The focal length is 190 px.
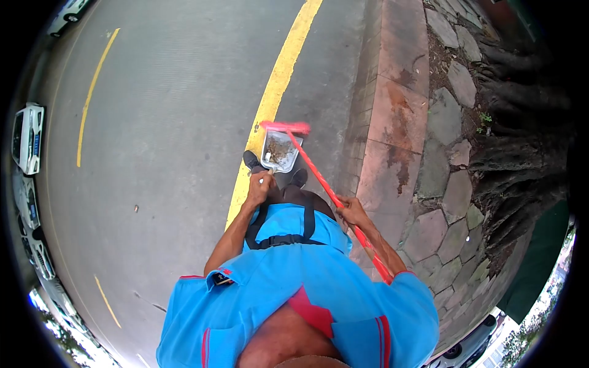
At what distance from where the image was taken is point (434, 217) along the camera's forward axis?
104.1cm

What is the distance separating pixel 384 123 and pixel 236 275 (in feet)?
3.300

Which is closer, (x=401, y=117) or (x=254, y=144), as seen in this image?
(x=401, y=117)

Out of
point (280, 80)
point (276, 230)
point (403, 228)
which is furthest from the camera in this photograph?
point (280, 80)

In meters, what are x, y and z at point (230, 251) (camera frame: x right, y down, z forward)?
(-0.159, 0.180, 0.433)

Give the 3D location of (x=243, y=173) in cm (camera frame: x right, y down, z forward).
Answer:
(-36.2, -4.8, 134.7)

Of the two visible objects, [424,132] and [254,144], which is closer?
[424,132]

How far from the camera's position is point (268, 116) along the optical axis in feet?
4.231

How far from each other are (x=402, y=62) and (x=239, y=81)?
3.776ft

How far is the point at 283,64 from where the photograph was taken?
1.229 meters

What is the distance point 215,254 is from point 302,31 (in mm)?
1598

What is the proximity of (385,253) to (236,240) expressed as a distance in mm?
393

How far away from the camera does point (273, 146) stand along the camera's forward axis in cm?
132.4

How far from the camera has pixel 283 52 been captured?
1216mm

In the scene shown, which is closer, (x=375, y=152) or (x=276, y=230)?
(x=276, y=230)

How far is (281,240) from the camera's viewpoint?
0.438 m

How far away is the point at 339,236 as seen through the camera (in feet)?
1.723

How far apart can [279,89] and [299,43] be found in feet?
1.469

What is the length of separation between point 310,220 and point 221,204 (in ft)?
3.537

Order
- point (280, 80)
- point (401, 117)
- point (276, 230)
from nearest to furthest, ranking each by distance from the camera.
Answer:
point (276, 230)
point (401, 117)
point (280, 80)

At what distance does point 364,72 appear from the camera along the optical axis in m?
1.082

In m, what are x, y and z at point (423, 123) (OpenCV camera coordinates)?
(0.811, -0.356, 0.935)

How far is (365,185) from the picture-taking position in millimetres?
987
